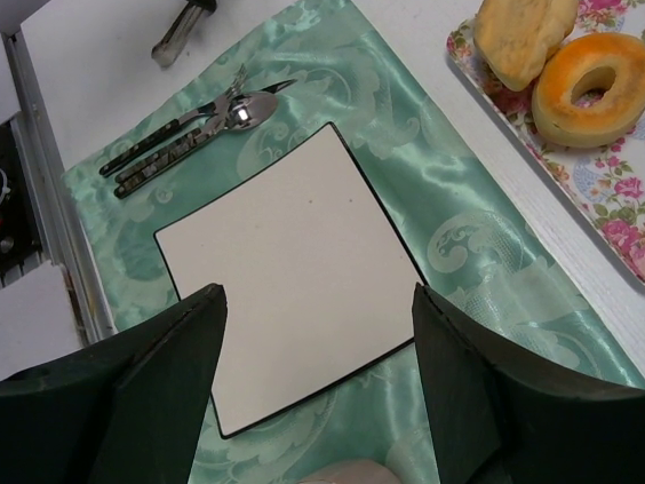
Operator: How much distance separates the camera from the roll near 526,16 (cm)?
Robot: 35.1 cm.
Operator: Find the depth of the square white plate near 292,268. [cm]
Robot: The square white plate near 292,268 sits about 41.2 cm away.
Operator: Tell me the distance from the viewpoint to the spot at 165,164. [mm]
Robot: I'd say 498 mm.
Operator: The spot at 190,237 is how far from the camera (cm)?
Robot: About 45.0 cm from the camera.
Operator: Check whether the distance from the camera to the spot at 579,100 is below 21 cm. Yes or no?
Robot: No
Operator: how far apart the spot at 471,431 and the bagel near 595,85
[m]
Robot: I get 0.377 m.
